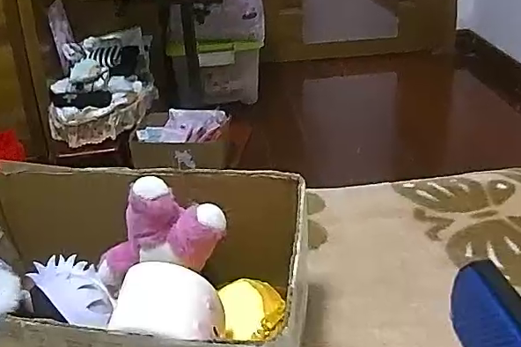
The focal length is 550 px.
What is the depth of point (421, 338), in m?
0.328
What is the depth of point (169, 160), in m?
1.344
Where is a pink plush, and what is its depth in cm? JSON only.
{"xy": [165, 232], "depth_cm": 33.1}
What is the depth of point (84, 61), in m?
1.416
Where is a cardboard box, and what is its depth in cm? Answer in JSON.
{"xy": [209, 153], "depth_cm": 133.5}
